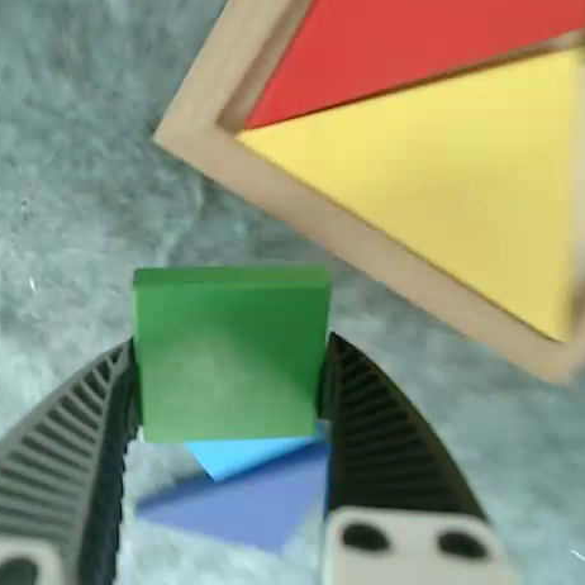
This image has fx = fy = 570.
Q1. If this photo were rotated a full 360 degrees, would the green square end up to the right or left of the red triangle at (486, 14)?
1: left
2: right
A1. 1

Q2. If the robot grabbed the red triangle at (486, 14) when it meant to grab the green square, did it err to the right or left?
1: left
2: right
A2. 2

